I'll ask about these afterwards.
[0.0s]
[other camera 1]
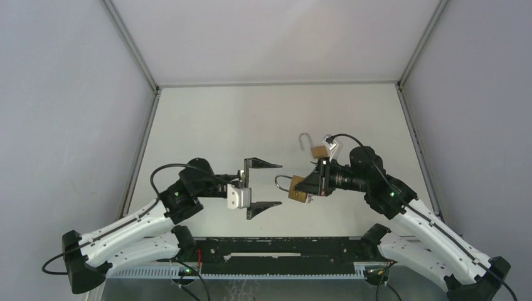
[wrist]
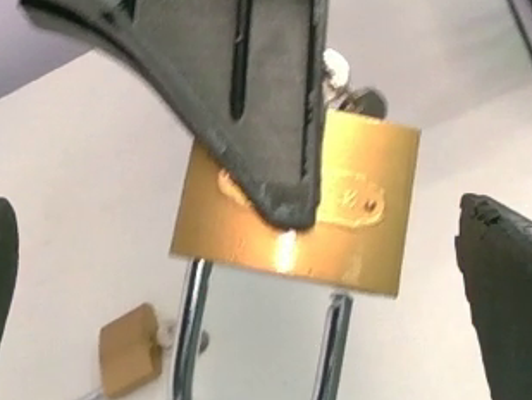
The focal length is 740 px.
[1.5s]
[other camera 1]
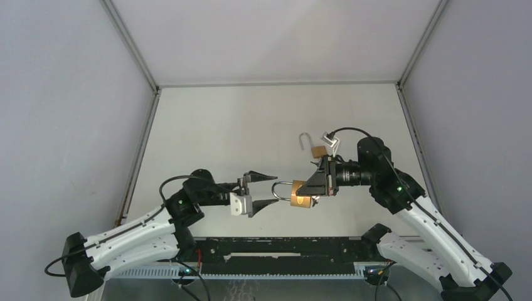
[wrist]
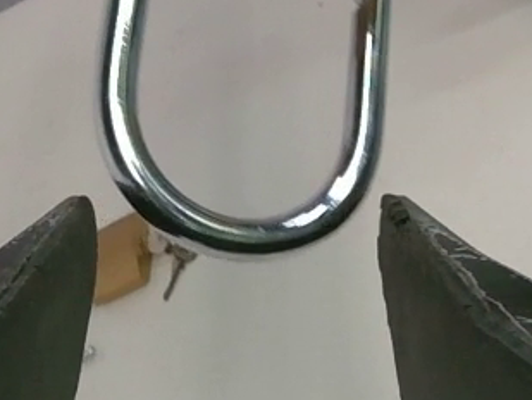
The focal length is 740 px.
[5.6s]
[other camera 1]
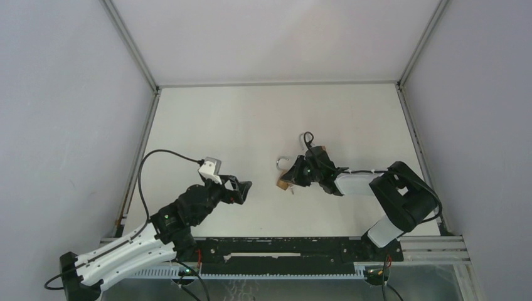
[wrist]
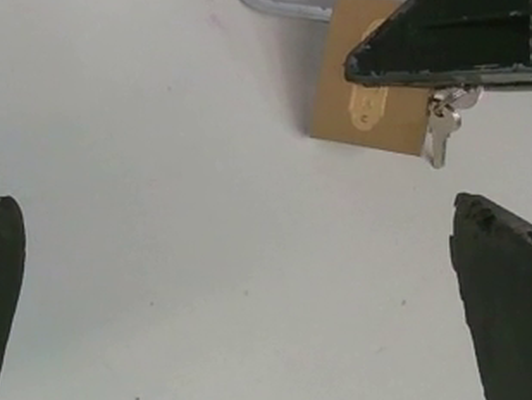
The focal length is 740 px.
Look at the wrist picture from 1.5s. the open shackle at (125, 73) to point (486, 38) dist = 15 inches
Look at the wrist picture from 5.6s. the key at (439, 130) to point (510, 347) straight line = 9 inches
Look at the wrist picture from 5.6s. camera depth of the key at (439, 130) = 13 inches
